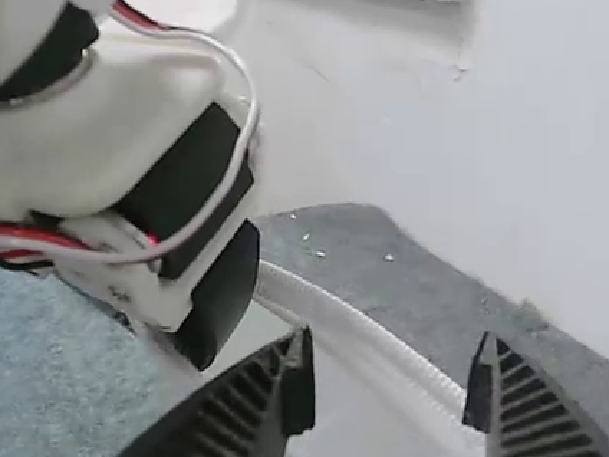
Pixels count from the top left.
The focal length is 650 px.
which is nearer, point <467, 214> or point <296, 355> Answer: point <296, 355>
